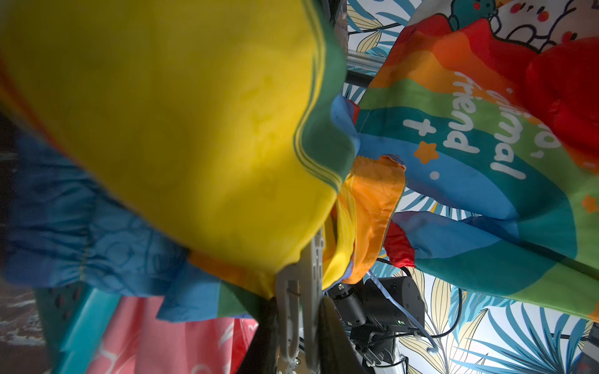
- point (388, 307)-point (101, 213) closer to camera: point (101, 213)
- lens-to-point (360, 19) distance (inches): 25.4
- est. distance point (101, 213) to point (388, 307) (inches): 12.2
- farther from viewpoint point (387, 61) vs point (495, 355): point (495, 355)
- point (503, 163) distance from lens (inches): 8.2
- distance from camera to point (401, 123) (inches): 9.3
